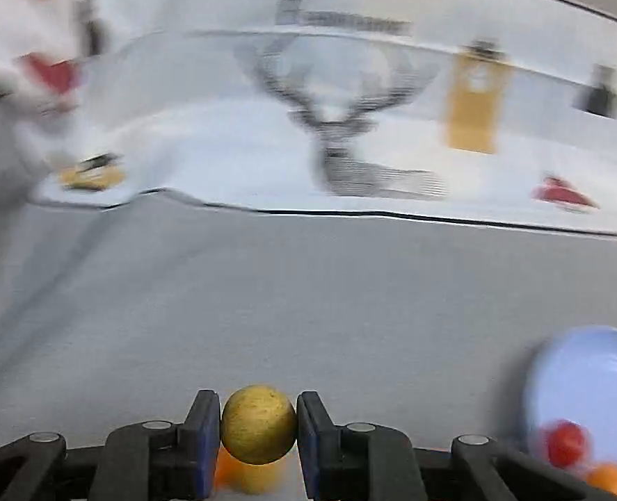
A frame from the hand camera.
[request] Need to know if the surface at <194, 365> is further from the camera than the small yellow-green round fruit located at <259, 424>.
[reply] yes
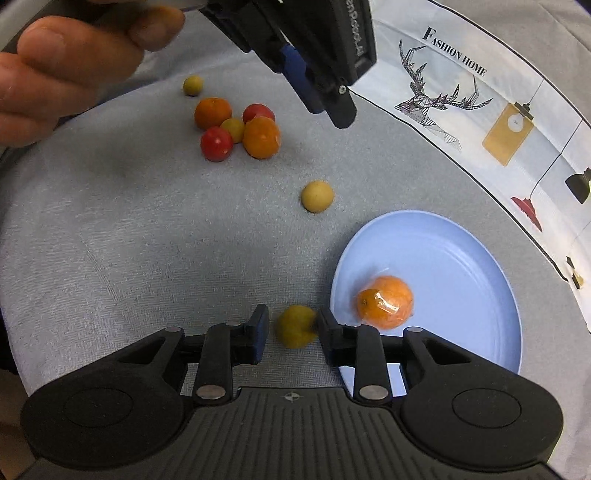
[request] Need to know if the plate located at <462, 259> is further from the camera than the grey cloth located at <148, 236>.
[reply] yes
